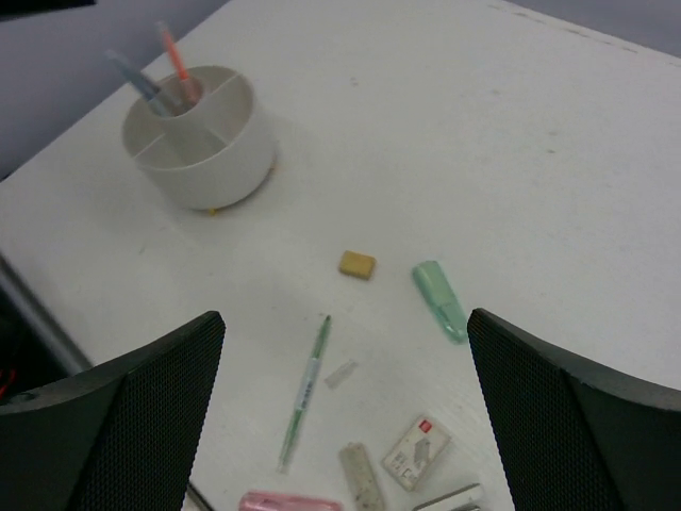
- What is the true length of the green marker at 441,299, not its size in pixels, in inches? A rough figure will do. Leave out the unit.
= 3
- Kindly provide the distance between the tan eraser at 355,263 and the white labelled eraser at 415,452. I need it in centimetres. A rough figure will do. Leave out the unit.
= 18
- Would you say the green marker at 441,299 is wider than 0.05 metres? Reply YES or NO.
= NO.
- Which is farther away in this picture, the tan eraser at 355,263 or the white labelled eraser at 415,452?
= tan eraser
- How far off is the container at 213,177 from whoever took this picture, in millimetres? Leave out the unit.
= 423
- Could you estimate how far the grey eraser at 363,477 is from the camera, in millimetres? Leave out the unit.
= 340
